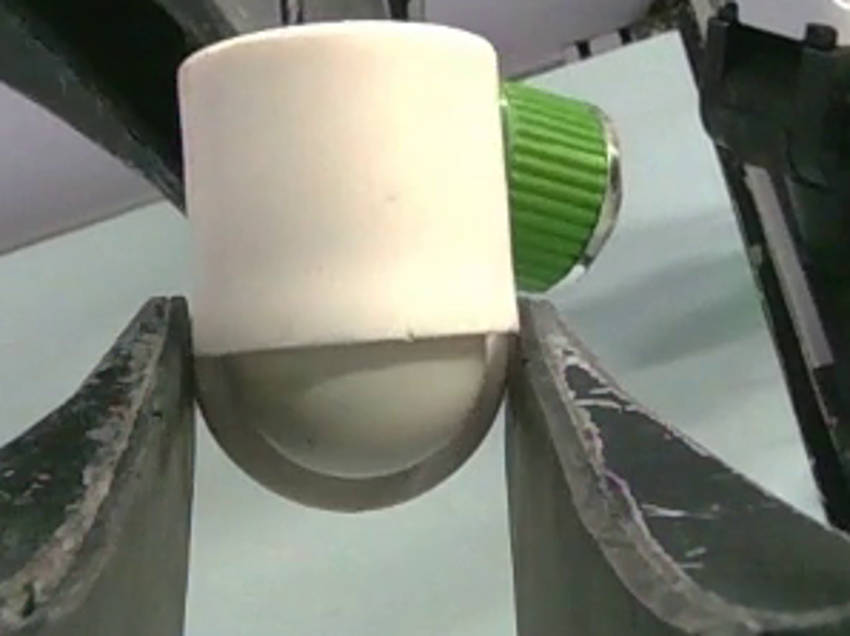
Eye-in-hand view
The length of the white fitting at column 340, row 118 is about 47 millimeters.
The white fitting at column 340, row 118 is approximately 31 millimeters in width.
In this image, the depth of the white fitting at column 340, row 118 is roughly 114 millimeters.
